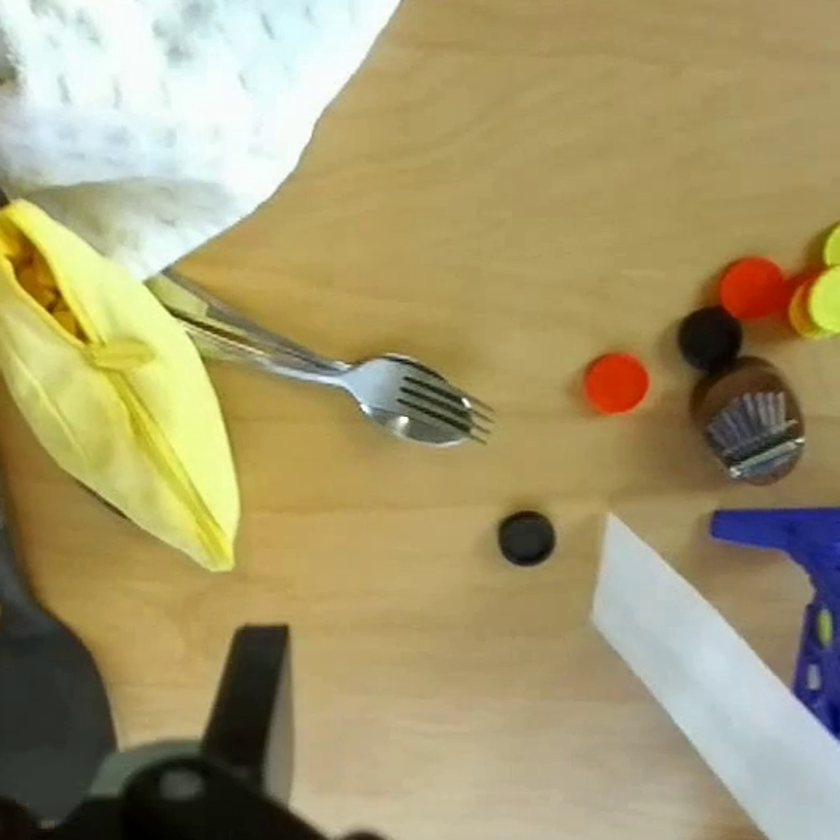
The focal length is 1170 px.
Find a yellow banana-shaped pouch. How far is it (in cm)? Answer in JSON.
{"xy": [124, 392], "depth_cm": 55.1}
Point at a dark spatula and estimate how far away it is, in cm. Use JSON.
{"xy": [35, 708], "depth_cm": 68.1}
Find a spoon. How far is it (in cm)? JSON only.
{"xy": [417, 427], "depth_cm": 60.5}
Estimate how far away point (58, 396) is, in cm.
54.9
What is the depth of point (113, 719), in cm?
71.3
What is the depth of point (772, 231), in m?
0.584
